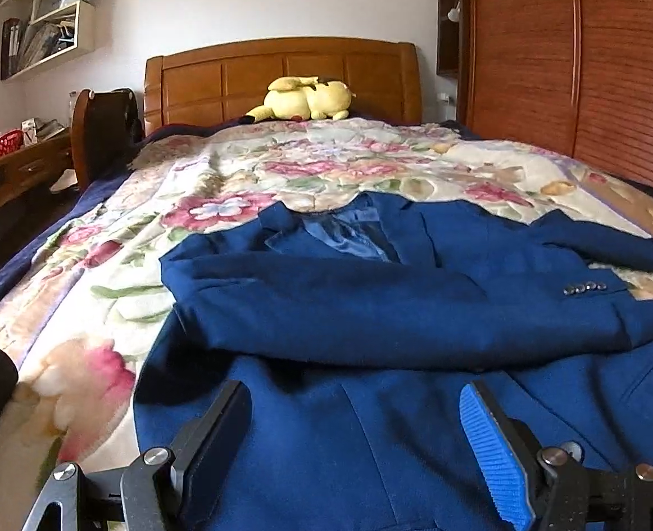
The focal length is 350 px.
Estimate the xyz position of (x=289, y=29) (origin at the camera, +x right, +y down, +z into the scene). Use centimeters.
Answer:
(-21.9, -123.7, 149.9)

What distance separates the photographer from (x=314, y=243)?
1.373 feet

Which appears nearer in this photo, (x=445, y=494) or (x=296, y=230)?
(x=445, y=494)

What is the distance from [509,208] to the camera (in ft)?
1.783

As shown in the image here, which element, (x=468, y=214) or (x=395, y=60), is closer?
(x=468, y=214)

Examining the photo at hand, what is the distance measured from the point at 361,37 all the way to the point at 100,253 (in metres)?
1.745

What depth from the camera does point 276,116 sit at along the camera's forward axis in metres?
1.449

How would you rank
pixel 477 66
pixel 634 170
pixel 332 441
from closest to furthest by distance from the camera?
pixel 332 441
pixel 634 170
pixel 477 66

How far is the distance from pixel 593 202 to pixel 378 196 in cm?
46.4

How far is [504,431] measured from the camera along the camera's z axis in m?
0.076

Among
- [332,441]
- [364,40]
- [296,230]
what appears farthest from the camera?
[364,40]

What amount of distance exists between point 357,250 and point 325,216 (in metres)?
0.123

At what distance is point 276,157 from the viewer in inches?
39.50

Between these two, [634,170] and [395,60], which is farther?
[395,60]

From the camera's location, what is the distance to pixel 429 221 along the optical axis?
1.484 feet

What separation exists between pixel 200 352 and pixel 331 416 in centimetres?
10.2

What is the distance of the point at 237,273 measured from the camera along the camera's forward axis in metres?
0.287

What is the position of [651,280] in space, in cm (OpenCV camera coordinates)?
(42.5, 0.6, 30.6)

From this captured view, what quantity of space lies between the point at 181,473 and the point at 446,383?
183mm

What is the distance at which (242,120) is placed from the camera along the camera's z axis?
139.2cm

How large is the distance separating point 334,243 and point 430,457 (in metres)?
0.285

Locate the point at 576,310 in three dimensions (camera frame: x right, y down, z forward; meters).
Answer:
(0.226, 0.036, 0.253)

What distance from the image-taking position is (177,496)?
0.060 m
